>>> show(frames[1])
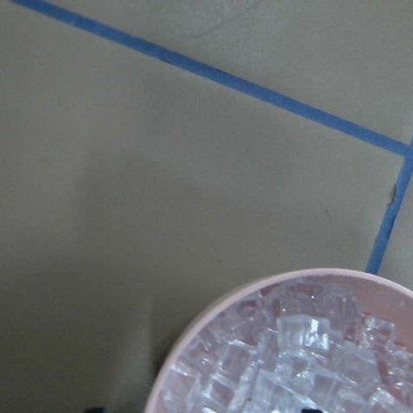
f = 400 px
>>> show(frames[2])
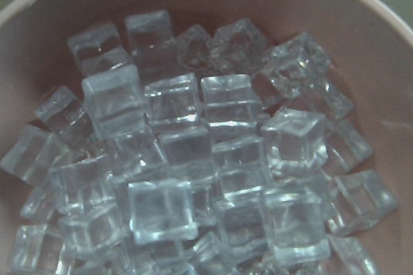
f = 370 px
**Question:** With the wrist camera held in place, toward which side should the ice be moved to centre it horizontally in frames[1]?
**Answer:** left

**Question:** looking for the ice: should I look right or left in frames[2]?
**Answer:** right

